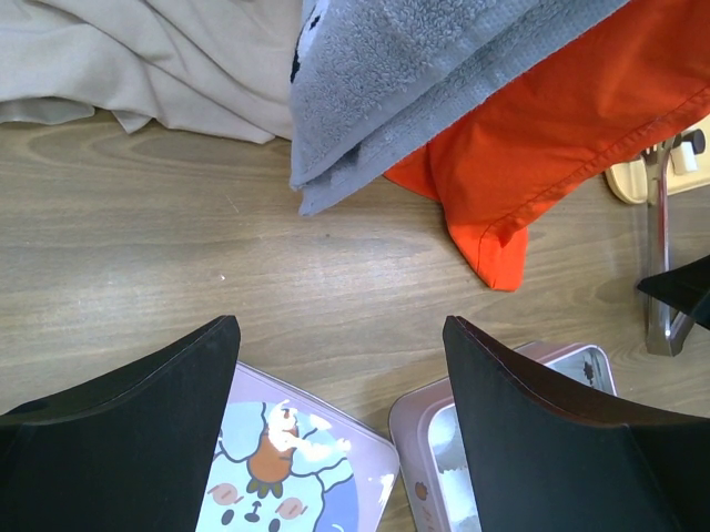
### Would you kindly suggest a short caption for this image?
Gripper above a cluttered wooden surface

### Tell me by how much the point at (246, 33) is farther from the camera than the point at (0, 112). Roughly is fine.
6 centimetres

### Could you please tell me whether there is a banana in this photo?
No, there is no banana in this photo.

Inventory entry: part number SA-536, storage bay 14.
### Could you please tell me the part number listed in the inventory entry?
The part number listed is SA-536.

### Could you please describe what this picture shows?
Two dark gripper fingers reach over a wood-grain surface with beige, grey and orange cloths, a cartoon-printed lid and an open pale pink container.

